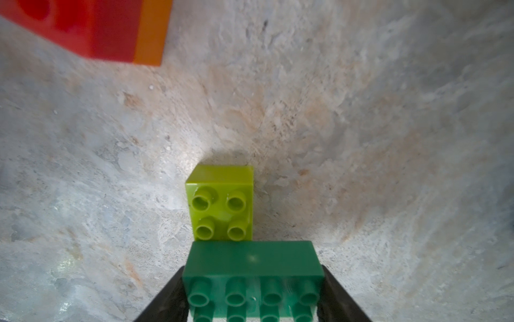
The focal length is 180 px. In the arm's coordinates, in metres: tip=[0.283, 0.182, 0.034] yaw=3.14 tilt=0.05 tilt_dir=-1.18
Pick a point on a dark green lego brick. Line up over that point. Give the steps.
Dark green lego brick: pixel (251, 278)
Spot straight below the gripper: (250, 273)
Gap right in the picture ≈ 0.001 m
Gap up in the picture ≈ 0.015 m (measured in the arm's xy plane; from this camera angle, the point appears below the landing spot)
Picture right, in the arm's axes = (cos(yaw), sin(yaw)) = (cos(3.14), sin(3.14)) = (-1.000, 0.002)
Picture up, in the arm's axes = (-sin(yaw), cos(yaw)) = (-0.002, -1.000)
Move = gap right · picture right + gap up · picture up = 0.001 · (-1.000, 0.002) + 0.015 · (-0.002, -1.000) = (-0.001, -0.015) m
Target = tip + move = (0.283, 0.182) + (-0.001, -0.015) = (0.282, 0.167) m
Length of the move = √((-0.001)² + (-0.015)²) = 0.015 m
Lined up to begin with (within 0.02 m)? 0.015 < 0.02, so yes
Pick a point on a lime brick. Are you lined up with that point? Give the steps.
Lime brick: pixel (222, 204)
Spot straight below the gripper: (250, 273)
Gap right in the picture ≈ -0.013 m
Gap up in the picture ≈ 0.037 m
Picture right, in the arm's axes = (cos(yaw), sin(yaw)) = (cos(3.14), sin(3.14)) = (-1.000, 0.002)
Picture up, in the arm's axes = (-sin(yaw), cos(yaw)) = (-0.002, -1.000)
Move = gap right · picture right + gap up · picture up = -0.013 · (-1.000, 0.002) + 0.037 · (-0.002, -1.000) = (0.013, -0.037) m
Target = tip + move = (0.283, 0.182) + (0.013, -0.037) = (0.296, 0.145) m
Length of the move = √(0.013² + (-0.037)²) = 0.039 m
Lined up (within 0.02 m)? 0.039 ≥ 0.02, so no
